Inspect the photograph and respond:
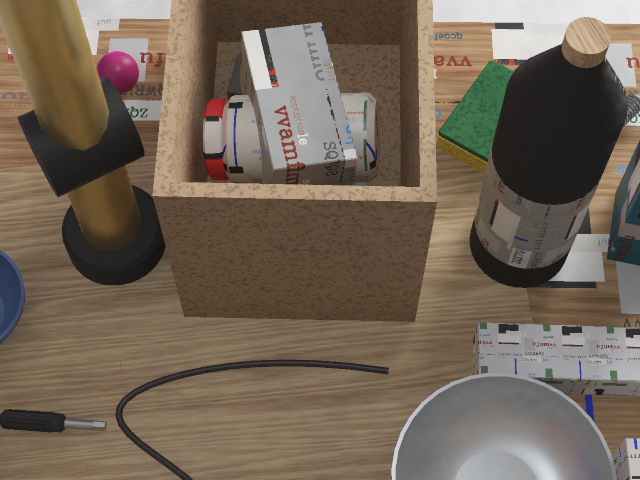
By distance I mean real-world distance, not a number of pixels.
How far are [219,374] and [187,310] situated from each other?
6.2 cm

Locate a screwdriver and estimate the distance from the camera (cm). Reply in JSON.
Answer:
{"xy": [45, 421], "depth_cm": 98.2}

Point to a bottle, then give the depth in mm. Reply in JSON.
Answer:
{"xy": [548, 157], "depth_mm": 855}

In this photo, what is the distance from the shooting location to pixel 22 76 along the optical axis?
811 millimetres

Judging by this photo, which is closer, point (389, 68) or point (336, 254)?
point (336, 254)

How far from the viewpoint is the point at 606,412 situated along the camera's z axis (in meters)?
1.00

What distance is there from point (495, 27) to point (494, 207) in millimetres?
285

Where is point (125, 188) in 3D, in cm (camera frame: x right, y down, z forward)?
(-15.7, -4.1, 96.7)

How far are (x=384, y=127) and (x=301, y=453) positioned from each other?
12.64 inches

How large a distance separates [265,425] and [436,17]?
1.28 metres

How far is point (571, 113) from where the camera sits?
0.83 metres

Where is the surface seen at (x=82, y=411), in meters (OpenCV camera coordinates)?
(-0.199, 0.143, 1.003)

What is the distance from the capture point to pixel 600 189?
1099mm

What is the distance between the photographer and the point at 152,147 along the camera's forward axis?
111.8 cm

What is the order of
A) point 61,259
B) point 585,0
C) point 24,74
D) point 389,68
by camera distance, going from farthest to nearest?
point 585,0, point 389,68, point 61,259, point 24,74

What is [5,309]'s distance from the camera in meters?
1.04

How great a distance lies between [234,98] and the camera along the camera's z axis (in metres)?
0.97

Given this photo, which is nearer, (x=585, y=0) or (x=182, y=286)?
(x=182, y=286)

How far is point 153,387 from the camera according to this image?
1010 millimetres
